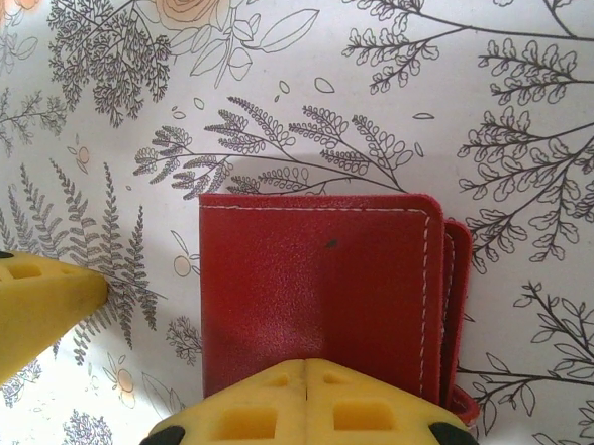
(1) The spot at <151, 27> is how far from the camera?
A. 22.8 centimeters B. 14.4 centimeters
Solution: B
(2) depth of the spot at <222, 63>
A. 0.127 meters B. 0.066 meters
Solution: A
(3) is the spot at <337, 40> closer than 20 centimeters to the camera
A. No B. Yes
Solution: B
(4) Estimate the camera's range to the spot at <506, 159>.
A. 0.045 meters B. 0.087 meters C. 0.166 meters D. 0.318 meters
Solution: B
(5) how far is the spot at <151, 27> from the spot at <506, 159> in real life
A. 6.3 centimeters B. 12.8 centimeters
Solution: B
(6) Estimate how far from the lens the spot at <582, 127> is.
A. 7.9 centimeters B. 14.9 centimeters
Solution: A
